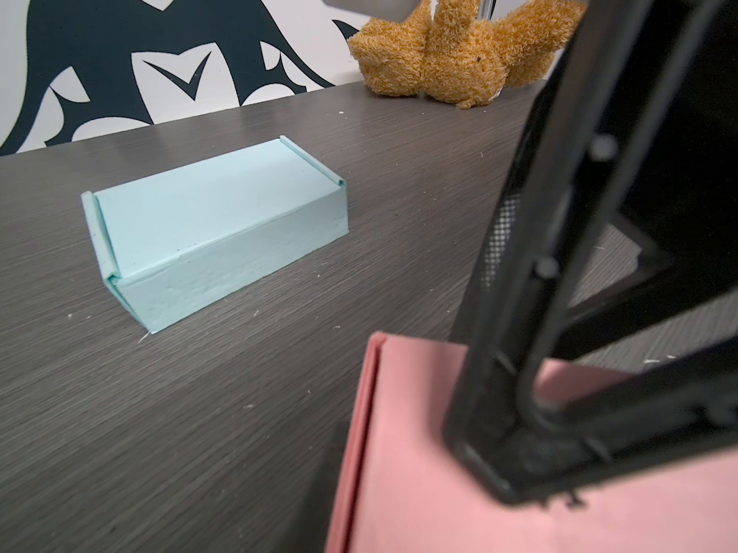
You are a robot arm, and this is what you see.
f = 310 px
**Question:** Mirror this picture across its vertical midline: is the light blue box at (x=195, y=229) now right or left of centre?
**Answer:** right

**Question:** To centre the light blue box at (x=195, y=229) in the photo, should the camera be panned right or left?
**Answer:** left

